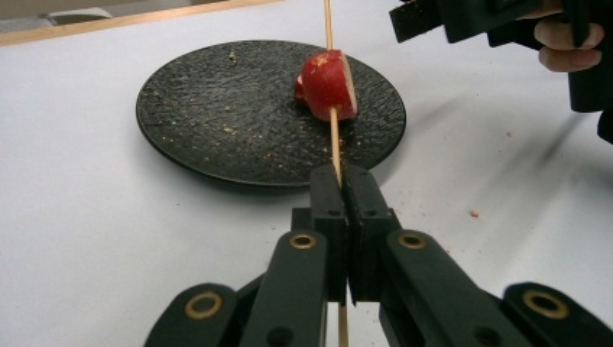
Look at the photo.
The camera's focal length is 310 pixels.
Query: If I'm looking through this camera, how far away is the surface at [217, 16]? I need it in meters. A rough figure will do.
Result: Its depth is about 0.42 meters.
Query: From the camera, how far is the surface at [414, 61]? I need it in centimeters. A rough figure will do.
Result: The depth is 38 centimeters.
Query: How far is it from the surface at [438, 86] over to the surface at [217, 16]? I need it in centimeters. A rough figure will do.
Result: About 30 centimeters apart.
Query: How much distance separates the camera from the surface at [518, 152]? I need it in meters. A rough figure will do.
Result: It's roughly 0.27 meters from the lens.
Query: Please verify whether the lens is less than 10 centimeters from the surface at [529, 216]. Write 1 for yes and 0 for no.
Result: 0
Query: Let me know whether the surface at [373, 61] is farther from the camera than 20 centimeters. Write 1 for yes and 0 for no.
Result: 1
